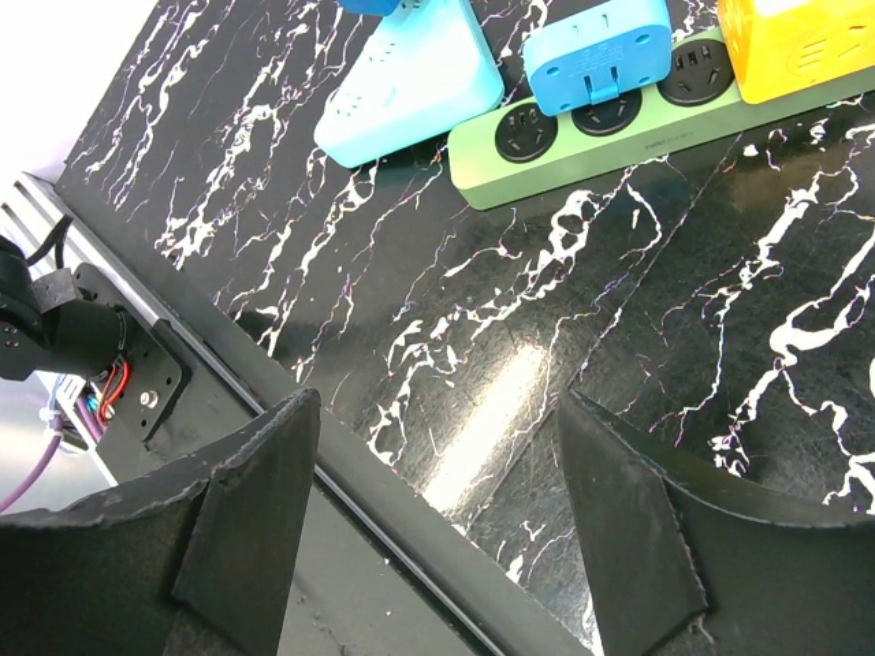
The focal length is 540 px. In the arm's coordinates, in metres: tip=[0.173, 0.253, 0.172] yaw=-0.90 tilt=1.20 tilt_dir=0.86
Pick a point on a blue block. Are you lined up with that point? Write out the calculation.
Blue block: at (609, 51)
Spot straight below the gripper: (572, 444)
Error right in the image ≈ 0.050 m
Error up in the image ≈ 0.163 m
Image right, in the arm's axes = (cos(yaw), sin(yaw)) = (cos(-0.90), sin(-0.90)) = (0.622, -0.783)
Image up, in the arm's axes = (-sin(yaw), cos(yaw)) = (0.783, 0.622)
Move = error right · image right + error up · image up = 0.050 · (0.622, -0.783) + 0.163 · (0.783, 0.622) = (0.159, 0.062) m
Goal = tip + move = (0.173, 0.253) + (0.159, 0.062) = (0.332, 0.315) m
Length of the move = √(0.159² + 0.062²) = 0.171 m
Lined up (within 0.02 m)? 0.171 ≥ 0.02, so no
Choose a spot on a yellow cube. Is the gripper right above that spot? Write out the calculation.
Yellow cube: at (790, 47)
Spot straight below the gripper: (572, 444)
Error right in the image ≈ 0.118 m
Error up in the image ≈ 0.147 m
Image right, in the arm's axes = (cos(yaw), sin(yaw)) = (cos(-0.90), sin(-0.90)) = (0.622, -0.783)
Image up, in the arm's axes = (-sin(yaw), cos(yaw)) = (0.783, 0.622)
Move = error right · image right + error up · image up = 0.118 · (0.622, -0.783) + 0.147 · (0.783, 0.622) = (0.188, -0.001) m
Goal = tip + move = (0.173, 0.253) + (0.188, -0.001) = (0.361, 0.252) m
Length of the move = √(0.188² + (-0.001)²) = 0.188 m
Lined up (within 0.02 m)? 0.188 ≥ 0.02, so no
